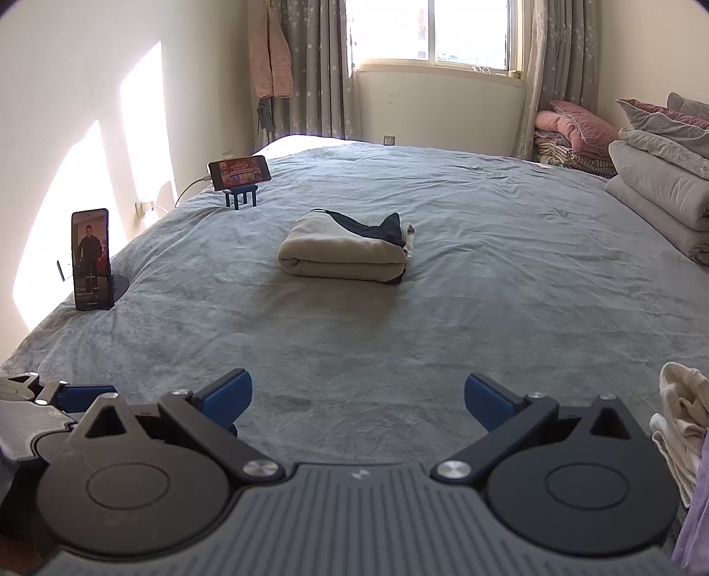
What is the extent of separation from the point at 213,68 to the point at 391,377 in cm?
221.2

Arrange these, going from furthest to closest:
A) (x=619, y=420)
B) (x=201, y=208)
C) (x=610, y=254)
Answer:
(x=201, y=208) > (x=610, y=254) > (x=619, y=420)

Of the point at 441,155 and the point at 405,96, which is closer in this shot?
the point at 441,155

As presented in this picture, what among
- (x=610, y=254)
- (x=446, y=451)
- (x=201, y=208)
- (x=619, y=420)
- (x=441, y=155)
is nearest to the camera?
(x=619, y=420)

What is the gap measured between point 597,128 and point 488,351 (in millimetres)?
1944

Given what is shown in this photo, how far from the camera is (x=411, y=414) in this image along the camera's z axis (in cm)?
29.6

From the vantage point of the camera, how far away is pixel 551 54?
5.166 feet

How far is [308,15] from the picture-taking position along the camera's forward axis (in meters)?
1.672

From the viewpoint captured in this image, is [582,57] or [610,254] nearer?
[610,254]

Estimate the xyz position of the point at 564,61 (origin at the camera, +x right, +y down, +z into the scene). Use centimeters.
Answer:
(151.4, -169.8, 158.2)

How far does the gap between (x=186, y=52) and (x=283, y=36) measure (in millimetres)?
747

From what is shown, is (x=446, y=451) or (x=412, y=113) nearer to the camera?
(x=446, y=451)

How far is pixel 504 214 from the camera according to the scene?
727 millimetres

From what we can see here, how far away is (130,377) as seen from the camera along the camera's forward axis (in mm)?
313

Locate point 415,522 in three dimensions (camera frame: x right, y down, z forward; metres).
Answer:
(0.009, 0.037, 0.043)

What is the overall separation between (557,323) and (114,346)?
604mm

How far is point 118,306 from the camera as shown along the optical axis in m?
0.417

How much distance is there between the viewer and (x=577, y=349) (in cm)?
35.4

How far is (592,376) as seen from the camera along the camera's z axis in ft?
1.032

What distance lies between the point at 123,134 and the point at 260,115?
1.226 m

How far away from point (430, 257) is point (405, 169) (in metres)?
0.624

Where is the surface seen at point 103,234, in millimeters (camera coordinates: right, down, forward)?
(-410, -97, 410)

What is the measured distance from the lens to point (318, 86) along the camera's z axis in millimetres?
2003
